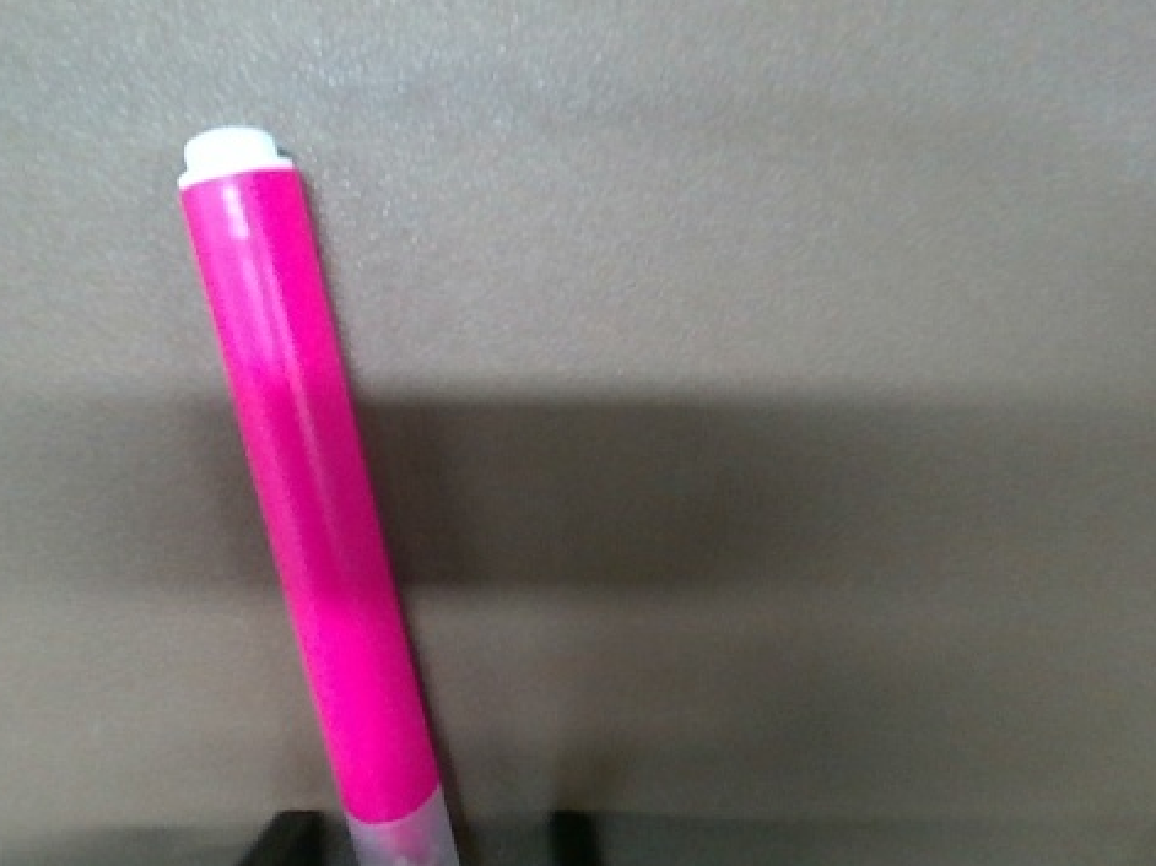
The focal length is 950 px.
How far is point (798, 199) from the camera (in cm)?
12.8
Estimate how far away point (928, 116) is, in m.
0.125
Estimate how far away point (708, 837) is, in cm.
15.5
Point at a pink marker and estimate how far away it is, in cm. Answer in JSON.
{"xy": [241, 187], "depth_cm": 11.7}
